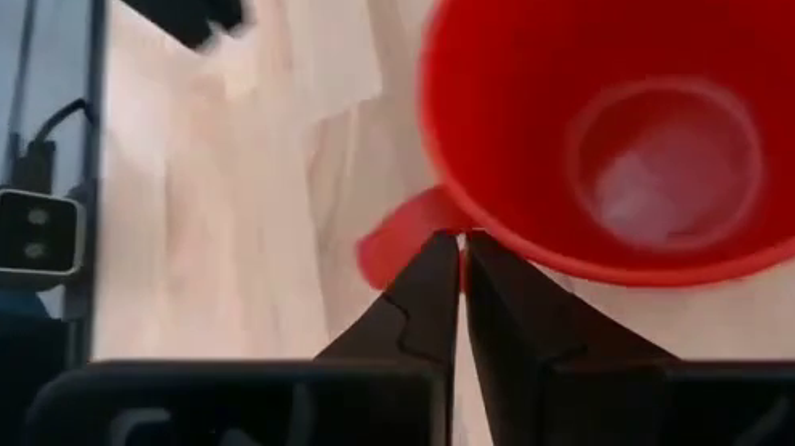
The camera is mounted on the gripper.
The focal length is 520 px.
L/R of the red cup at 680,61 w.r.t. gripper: Right.
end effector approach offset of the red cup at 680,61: 50mm.
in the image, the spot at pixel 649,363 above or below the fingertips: Below.
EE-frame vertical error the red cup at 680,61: 30mm up.
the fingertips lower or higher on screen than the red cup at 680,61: Lower.
